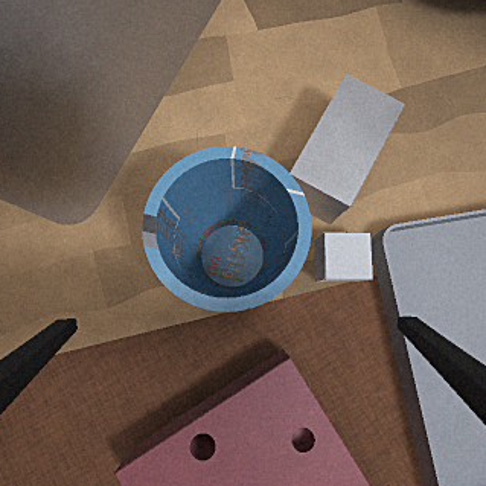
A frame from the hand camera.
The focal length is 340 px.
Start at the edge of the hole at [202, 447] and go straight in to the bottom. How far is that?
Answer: 22 millimeters
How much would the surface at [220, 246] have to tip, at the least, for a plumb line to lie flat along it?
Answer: 90°
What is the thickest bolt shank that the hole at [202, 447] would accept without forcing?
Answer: 12 millimeters
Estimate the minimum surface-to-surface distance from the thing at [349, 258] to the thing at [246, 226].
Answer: 22 millimeters
